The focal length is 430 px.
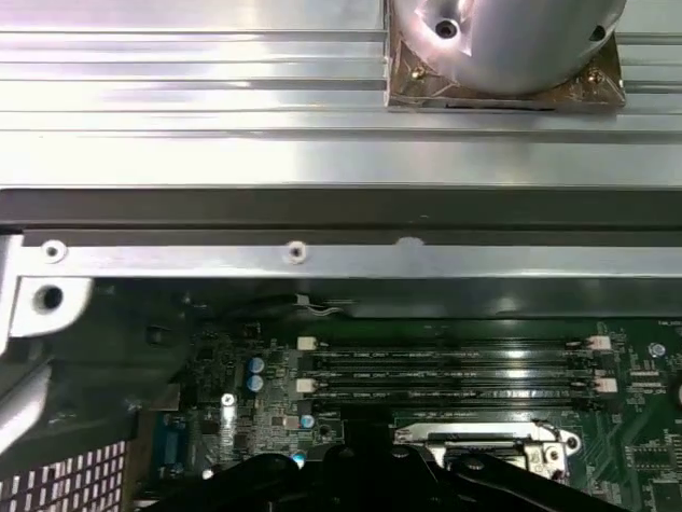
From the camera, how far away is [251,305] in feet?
0.59

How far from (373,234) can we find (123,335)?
0.283 ft

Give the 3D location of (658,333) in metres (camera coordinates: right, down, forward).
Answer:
(0.175, 0.043, 0.233)

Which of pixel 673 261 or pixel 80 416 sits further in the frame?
pixel 80 416

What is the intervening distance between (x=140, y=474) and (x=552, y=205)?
0.20 meters

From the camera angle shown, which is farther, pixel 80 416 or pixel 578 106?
pixel 578 106

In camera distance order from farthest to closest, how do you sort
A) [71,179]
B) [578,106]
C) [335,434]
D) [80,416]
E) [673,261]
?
[578,106], [71,179], [335,434], [80,416], [673,261]

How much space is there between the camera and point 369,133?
28.6 cm

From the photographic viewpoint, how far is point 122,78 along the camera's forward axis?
0.29 metres

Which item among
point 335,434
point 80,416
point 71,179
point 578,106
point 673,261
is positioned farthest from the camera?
point 578,106

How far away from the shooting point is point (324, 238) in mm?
88

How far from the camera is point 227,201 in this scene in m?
0.09

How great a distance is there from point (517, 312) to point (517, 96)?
0.509ft

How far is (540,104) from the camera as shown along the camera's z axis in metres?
0.29

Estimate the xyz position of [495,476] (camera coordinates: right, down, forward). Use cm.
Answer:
(3.8, 5.5, 10.5)

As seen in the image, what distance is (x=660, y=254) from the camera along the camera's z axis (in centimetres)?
8.8

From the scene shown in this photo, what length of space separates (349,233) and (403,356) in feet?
0.51

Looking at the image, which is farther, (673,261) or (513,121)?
(513,121)

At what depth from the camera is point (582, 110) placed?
290 millimetres

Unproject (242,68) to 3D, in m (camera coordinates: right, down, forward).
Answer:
(-0.068, -0.131, 0.298)

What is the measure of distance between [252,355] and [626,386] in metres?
0.20

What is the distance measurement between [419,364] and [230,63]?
0.783 ft

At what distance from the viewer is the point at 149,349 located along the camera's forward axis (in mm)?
146
